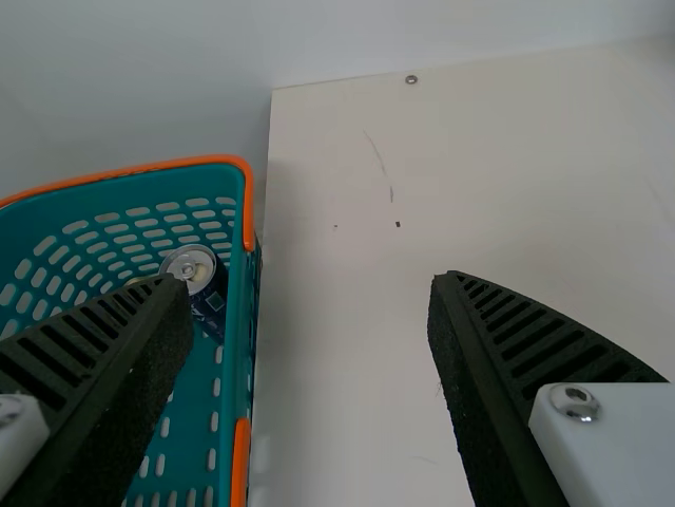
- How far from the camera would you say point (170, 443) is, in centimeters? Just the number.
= 44.6
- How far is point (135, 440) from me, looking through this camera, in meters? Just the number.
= 0.085
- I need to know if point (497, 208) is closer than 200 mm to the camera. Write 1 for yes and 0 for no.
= 0
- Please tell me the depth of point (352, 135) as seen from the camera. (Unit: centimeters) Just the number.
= 45.2
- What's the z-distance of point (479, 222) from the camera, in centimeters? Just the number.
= 37.3
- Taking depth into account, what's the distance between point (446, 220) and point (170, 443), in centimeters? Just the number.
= 37.6
